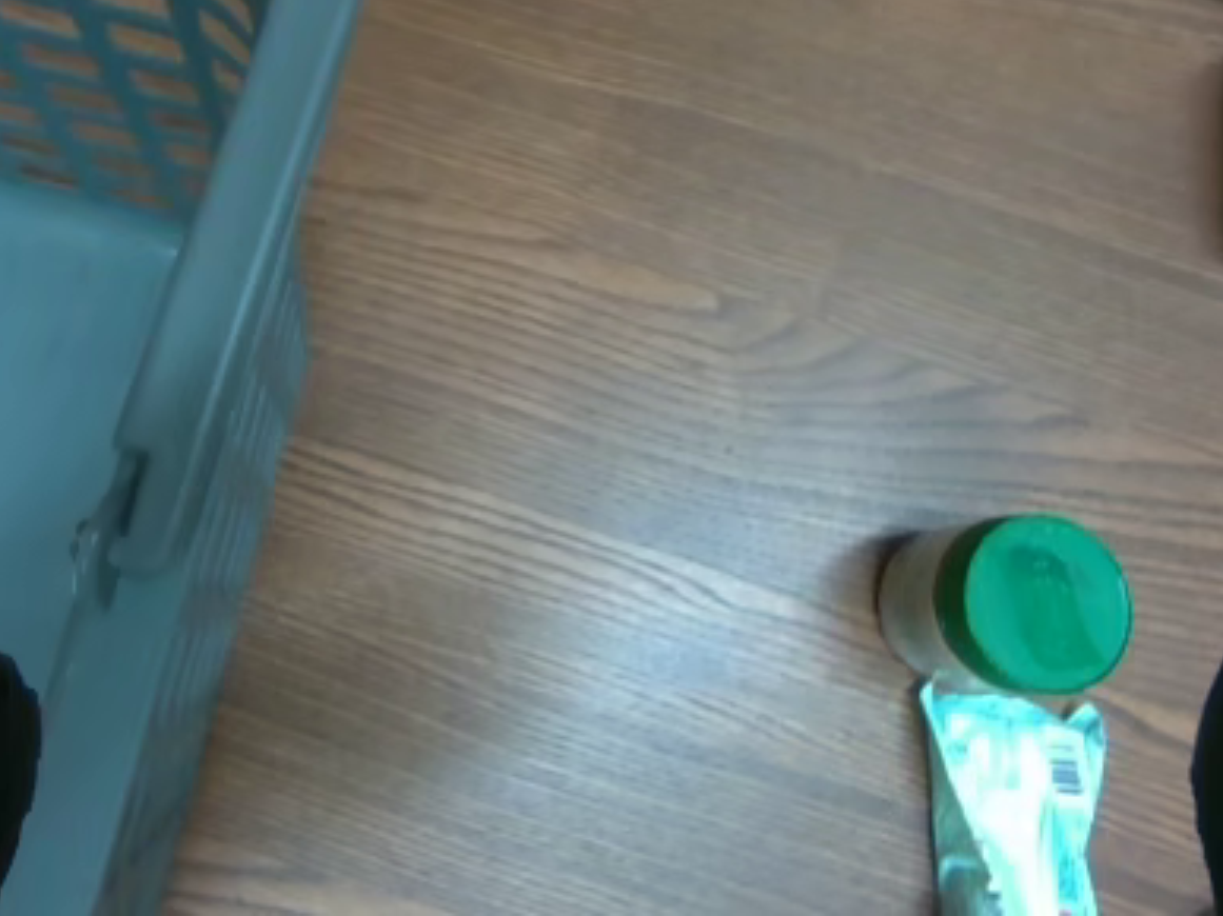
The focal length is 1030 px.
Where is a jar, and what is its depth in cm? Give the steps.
Position in the image: (1003, 589)
Edge pixels: (880, 604), (1129, 604)
Size in the image = 1129 - 880 = 249 px
True size ~ 9.7 cm
Depth = focal length * true size / size in the image = 1030 * 9.7 / 249 = 40.1 cm
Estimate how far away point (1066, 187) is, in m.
0.52
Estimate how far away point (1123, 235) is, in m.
0.51
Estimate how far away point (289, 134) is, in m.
0.18
